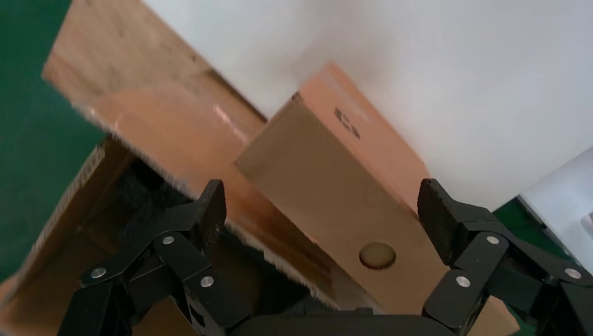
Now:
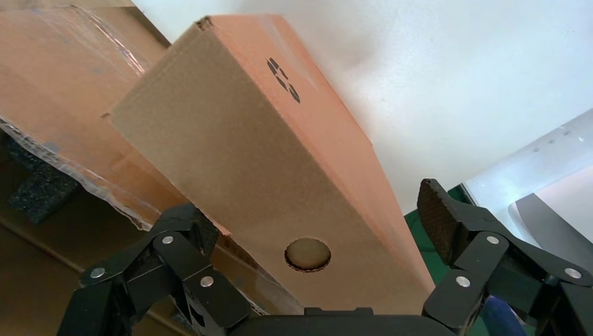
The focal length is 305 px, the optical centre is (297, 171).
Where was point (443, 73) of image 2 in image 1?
[483, 92]
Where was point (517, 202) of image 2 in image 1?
[591, 215]
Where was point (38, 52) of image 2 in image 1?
[164, 114]
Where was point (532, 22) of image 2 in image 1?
[566, 36]
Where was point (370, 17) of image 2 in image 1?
[408, 53]
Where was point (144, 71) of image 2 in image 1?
[227, 119]
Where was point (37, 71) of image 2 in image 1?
[166, 128]
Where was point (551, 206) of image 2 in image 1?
out of view
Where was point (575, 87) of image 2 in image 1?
out of view
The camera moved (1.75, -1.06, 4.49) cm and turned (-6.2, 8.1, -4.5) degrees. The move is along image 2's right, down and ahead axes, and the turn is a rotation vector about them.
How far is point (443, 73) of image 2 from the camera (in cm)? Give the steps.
Match in image 1: (483, 92)
Lens distortion: small
With the camera's turn undone = (483, 92) rotated by (6.2, -8.1, 4.5) degrees = (439, 76)
Parallax in x = 439 − 443 = -4 px, too small to triangulate
Depth by eye ≈ 32.7 cm
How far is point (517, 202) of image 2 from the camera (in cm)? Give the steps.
Match in image 1: (591, 215)
Lens distortion: small
With the camera's turn undone = (591, 215) rotated by (6.2, -8.1, 4.5) degrees = (512, 197)
Parallax in x = 512 − 517 = -5 px, too small to triangulate
Depth by eye ≈ 84.7 cm
